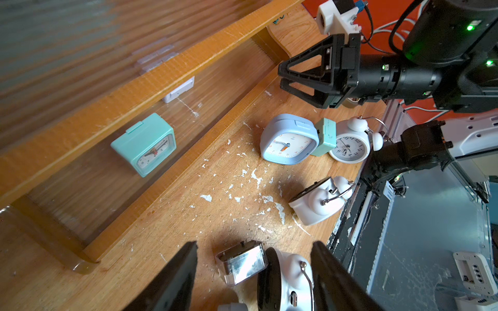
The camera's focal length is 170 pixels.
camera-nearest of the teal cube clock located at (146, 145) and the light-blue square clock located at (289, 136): The teal cube clock.
